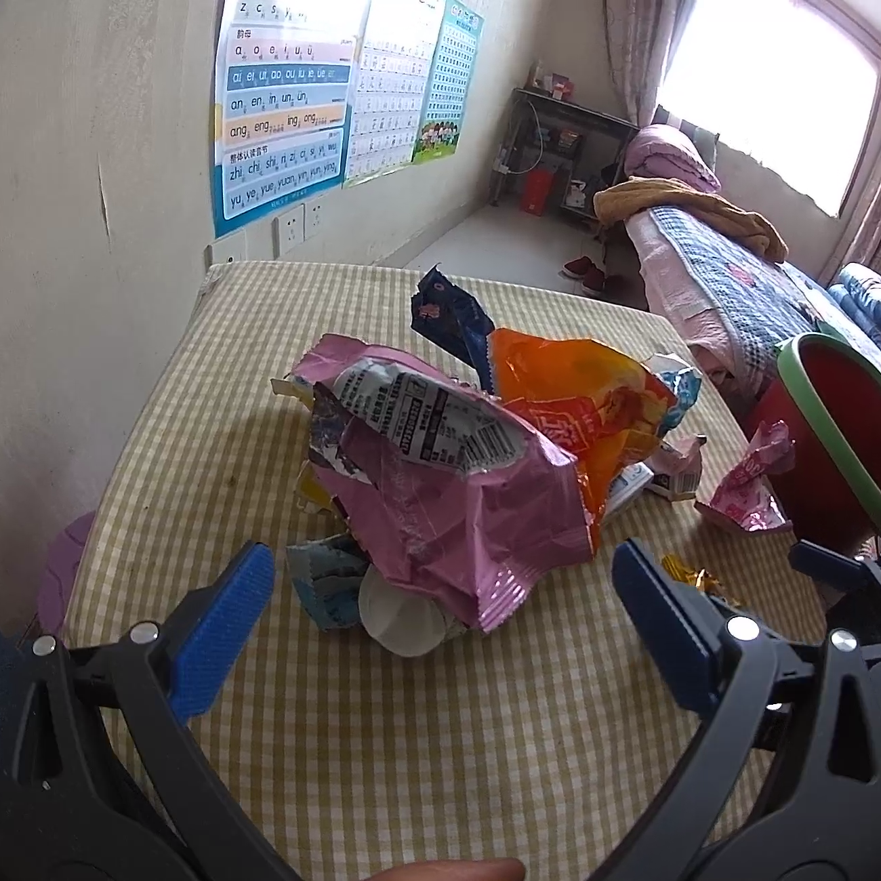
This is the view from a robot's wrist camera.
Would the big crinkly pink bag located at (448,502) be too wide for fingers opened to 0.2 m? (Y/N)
N.
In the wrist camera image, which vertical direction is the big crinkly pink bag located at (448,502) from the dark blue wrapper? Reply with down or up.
Down.
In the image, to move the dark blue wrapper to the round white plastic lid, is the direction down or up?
Down.
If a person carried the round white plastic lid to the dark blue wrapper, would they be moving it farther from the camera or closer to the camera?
Farther.
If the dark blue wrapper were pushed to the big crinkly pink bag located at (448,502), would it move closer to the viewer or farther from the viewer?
Closer.
